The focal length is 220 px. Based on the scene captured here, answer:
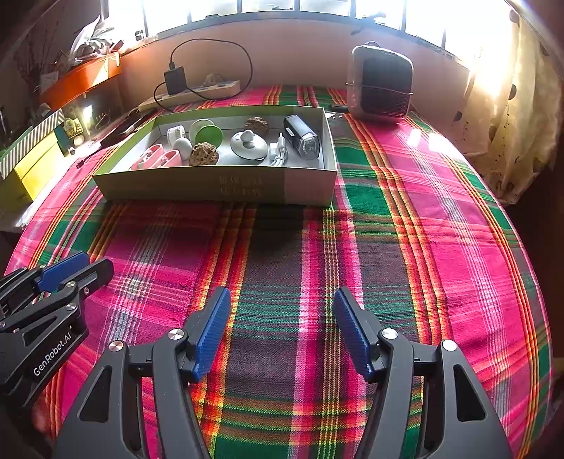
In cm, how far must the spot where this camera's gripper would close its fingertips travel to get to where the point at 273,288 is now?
0.7

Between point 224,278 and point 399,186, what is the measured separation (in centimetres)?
18.3

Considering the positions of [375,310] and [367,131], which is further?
[367,131]

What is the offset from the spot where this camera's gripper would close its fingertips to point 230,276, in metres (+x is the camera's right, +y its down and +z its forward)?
(-0.033, -0.011, 0.005)

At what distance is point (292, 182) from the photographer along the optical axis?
6.07 inches

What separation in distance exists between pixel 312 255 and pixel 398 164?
0.172 metres

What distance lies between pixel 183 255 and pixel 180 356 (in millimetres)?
92

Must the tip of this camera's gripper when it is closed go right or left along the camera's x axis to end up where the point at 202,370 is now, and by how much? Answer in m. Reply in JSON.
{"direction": "left", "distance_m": 0.029}

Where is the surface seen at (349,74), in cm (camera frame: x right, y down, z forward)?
(11.0, -25.8, 26.2)

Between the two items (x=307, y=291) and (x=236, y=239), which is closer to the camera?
(x=307, y=291)

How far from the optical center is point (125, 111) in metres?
0.466

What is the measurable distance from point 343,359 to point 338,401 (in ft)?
0.080

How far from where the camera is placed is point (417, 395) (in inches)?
3.20

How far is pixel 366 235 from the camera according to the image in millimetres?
154

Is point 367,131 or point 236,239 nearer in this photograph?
point 236,239

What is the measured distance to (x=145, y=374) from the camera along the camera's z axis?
0.057 m

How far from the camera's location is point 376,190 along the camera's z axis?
0.186 m

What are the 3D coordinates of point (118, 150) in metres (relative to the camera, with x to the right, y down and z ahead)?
(-0.192, -0.103, 0.189)

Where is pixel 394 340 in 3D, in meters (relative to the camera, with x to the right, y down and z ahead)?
(0.043, 0.039, 0.067)

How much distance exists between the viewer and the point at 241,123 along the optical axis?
25.7 cm

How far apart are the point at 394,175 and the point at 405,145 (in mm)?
106

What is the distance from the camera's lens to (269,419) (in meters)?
0.081

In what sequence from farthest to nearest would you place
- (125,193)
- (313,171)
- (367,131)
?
(367,131) > (125,193) > (313,171)

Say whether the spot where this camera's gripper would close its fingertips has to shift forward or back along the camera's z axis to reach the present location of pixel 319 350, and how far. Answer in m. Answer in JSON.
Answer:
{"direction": "back", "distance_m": 0.024}

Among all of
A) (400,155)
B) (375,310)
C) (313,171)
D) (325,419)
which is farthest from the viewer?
(400,155)

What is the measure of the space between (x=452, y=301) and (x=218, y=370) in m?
0.161

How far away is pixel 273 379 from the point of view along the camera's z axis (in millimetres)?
95
